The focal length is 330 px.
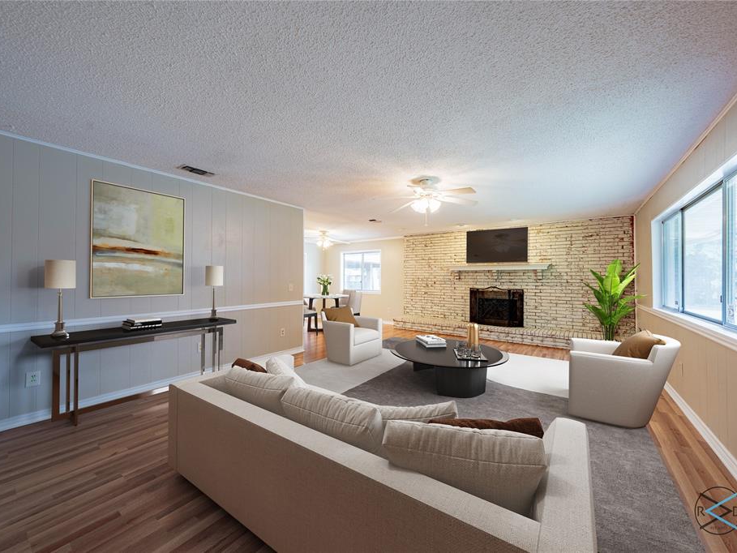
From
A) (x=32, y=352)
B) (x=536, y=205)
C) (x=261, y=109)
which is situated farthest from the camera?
(x=536, y=205)

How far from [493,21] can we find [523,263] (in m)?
6.13

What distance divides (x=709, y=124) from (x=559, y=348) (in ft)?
15.0

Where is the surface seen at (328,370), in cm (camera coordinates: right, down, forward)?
(-54, 127, 447)

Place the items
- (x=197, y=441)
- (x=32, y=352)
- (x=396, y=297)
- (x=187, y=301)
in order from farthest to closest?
1. (x=396, y=297)
2. (x=187, y=301)
3. (x=32, y=352)
4. (x=197, y=441)

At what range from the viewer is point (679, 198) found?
10.9ft

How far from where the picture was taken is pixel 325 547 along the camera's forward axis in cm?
127

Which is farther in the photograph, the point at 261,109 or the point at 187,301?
the point at 187,301

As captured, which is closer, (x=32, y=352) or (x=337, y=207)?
(x=32, y=352)

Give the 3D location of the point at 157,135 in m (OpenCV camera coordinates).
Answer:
(-1.78, -1.18, 2.77)

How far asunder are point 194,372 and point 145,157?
2.56 metres

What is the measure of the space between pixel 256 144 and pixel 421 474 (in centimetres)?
284

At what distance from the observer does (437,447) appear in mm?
1146

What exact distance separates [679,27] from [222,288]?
4.69 m

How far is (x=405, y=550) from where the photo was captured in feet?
3.44

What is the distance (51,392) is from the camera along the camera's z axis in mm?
3019

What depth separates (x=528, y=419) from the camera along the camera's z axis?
4.34ft

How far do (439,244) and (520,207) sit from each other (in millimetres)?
2968

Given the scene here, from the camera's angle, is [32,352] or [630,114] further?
[32,352]

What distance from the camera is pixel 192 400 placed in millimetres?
1906

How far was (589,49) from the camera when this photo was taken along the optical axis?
1657mm

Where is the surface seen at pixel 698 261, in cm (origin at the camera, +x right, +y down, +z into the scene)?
(337, -15, 337)

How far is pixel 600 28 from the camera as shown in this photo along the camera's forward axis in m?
1.53
